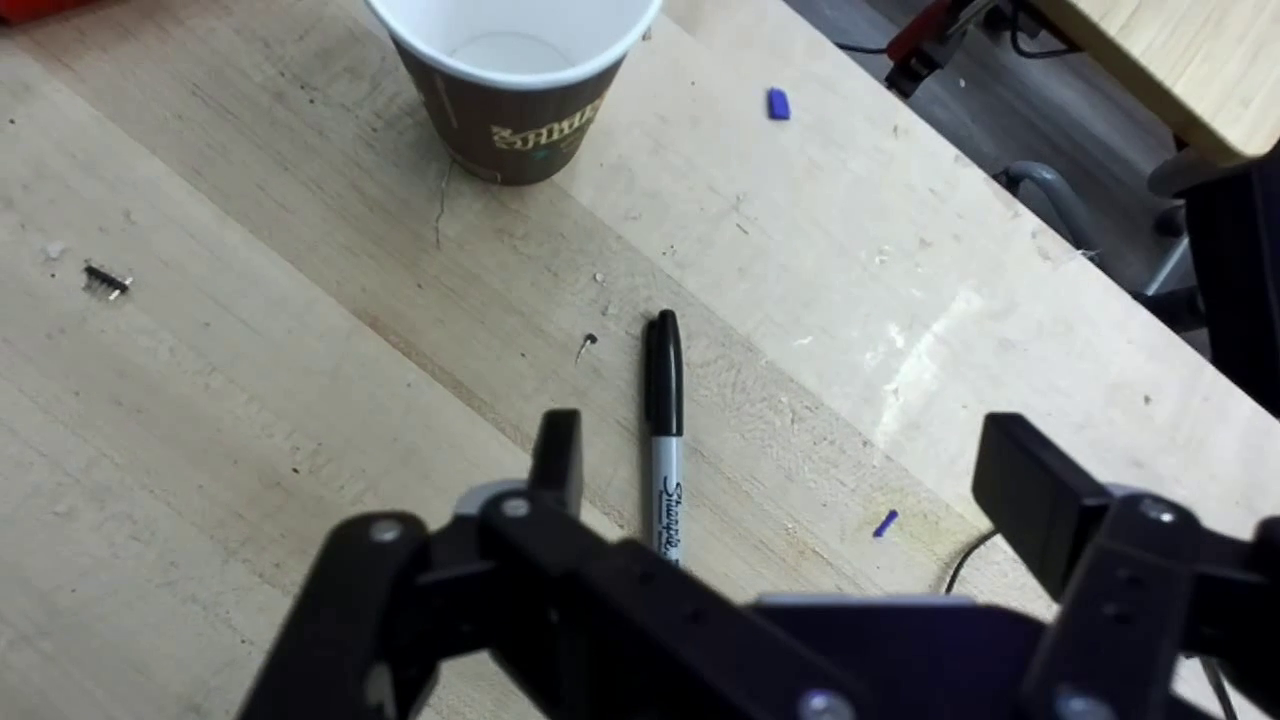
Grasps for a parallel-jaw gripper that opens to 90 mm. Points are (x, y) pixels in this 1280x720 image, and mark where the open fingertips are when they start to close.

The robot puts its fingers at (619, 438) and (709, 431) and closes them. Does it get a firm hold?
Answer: Yes

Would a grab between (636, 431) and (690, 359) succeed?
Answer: No

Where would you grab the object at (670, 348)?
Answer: [[622, 424], [708, 426]]

